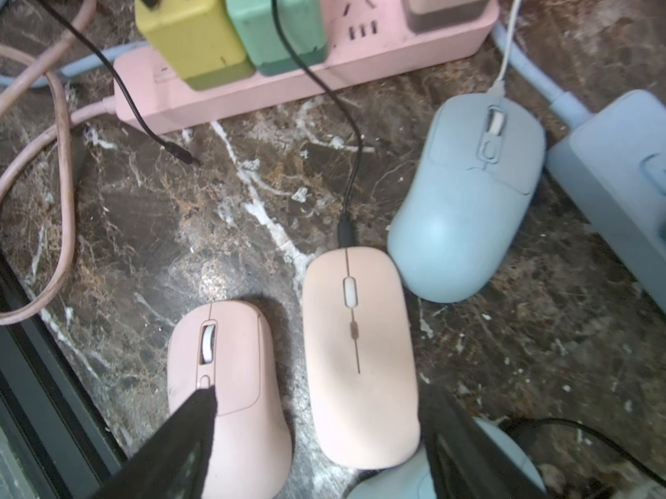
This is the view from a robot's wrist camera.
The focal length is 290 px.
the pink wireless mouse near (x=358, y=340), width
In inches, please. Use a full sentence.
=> The real width of the pink wireless mouse near (x=358, y=340) is roughly 2.2 inches.
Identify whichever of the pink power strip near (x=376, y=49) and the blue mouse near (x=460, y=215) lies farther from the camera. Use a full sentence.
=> Comparing the pink power strip near (x=376, y=49) with the blue mouse near (x=460, y=215), the object at greater depth is the pink power strip.
